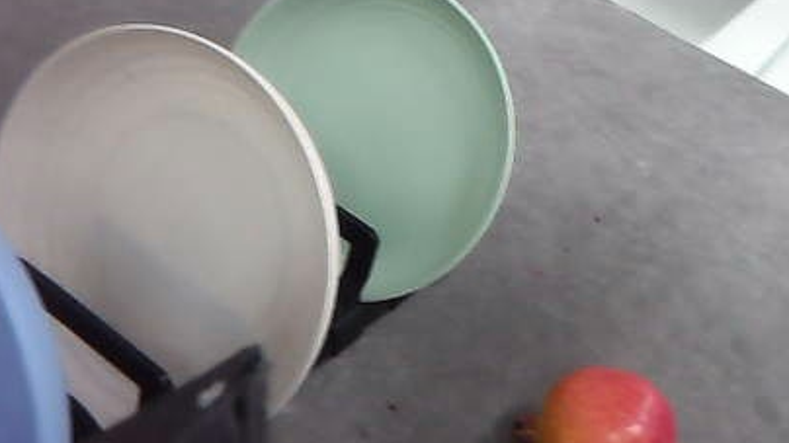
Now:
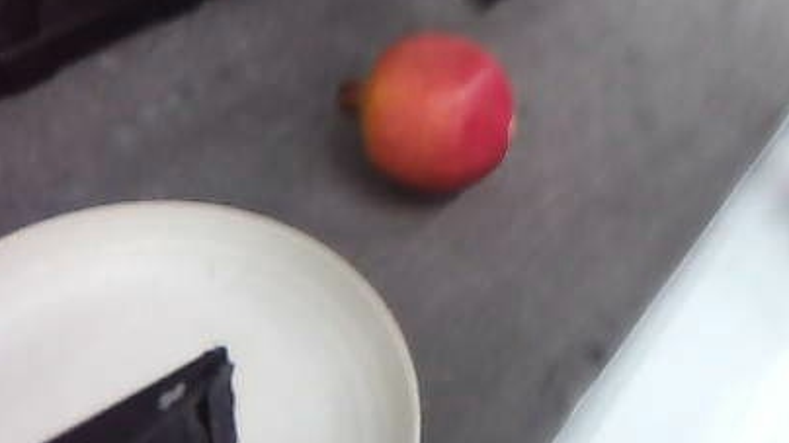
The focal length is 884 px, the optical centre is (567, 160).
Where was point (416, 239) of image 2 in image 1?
out of view
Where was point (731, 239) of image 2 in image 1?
out of view
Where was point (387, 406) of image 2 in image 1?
out of view
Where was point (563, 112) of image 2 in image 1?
[694, 413]
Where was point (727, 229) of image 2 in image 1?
out of view
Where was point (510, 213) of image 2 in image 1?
out of view
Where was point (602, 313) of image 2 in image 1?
out of view
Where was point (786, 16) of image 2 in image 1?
out of view
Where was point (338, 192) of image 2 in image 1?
out of view
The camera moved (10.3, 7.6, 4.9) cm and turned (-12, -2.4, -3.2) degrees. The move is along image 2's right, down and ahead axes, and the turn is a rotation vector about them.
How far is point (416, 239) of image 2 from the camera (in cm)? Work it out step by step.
Match in image 1: out of view, so can't triangulate
Estimated depth ≈ 45.4 cm
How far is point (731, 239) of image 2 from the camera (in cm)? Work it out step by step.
Match in image 1: out of view, so can't triangulate
Estimated depth ≈ 51.8 cm
